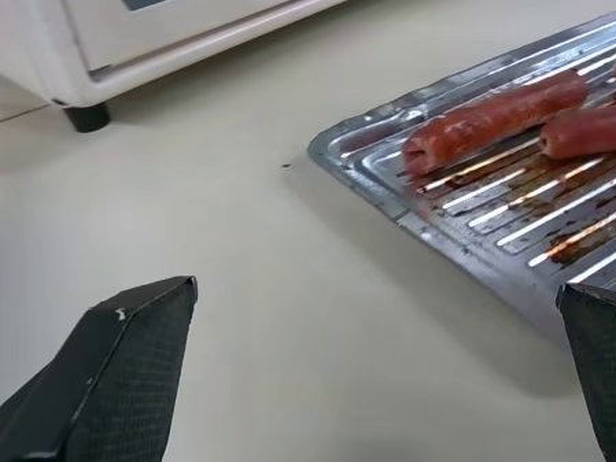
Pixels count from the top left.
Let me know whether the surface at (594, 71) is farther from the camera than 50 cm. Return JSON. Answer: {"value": false}
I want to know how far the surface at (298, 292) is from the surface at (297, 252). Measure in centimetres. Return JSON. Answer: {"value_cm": 2.0}
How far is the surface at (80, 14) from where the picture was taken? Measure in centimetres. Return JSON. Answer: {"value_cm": 24.0}
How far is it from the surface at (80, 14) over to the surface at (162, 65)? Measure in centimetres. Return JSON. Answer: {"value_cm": 4.5}
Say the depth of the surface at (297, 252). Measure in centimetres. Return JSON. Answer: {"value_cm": 18.9}
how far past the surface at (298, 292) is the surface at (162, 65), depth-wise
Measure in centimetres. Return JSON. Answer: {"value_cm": 10.2}
